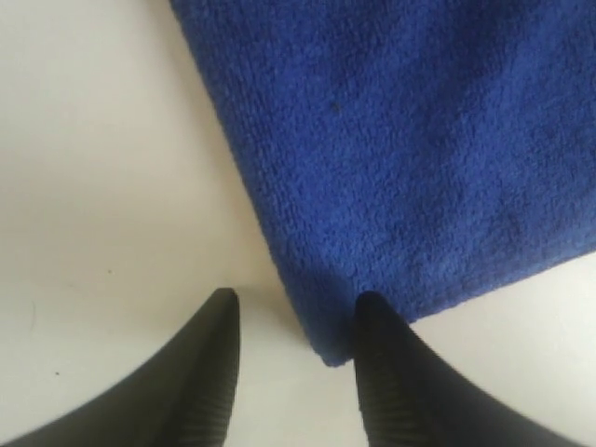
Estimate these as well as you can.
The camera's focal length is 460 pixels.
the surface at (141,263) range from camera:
12cm.
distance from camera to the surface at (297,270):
12cm.
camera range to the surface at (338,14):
11cm.
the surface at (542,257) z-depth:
13cm.
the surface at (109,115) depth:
11cm.
